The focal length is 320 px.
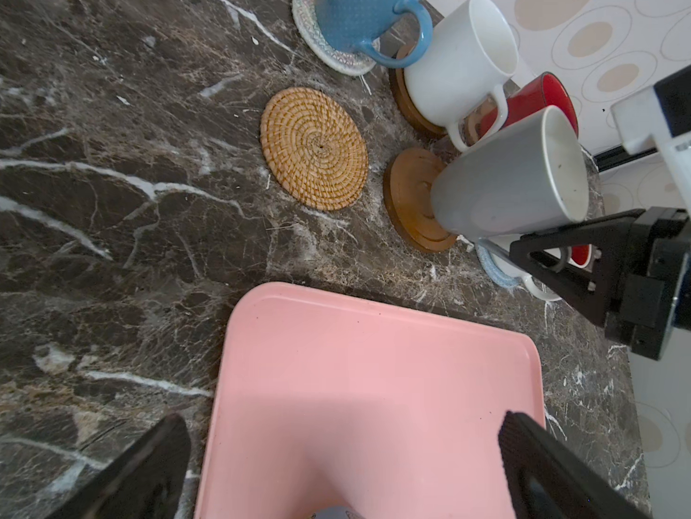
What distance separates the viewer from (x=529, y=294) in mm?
438

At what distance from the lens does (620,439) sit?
0.51 m

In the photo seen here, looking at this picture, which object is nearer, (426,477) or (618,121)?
(618,121)

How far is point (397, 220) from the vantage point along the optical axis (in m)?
0.31

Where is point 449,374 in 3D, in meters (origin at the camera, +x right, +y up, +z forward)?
(0.105, -0.108, 0.320)

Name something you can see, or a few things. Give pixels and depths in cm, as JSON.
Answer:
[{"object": "pale blue-grey round coaster", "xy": [495, 271], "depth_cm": 39.3}]

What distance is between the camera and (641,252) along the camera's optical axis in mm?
188

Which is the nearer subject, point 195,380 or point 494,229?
point 195,380

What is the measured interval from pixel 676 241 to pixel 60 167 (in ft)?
1.11

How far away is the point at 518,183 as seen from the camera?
0.22 m

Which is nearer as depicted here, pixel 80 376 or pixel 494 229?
pixel 80 376

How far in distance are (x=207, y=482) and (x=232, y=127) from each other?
226mm

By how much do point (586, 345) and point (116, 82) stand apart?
0.66m

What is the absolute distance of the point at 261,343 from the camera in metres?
0.22

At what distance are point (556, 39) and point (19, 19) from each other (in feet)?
2.19

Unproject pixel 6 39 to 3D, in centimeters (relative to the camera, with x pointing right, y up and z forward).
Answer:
(-19.4, 11.8, 17.8)

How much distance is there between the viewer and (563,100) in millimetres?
401

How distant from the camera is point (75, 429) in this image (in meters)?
0.17
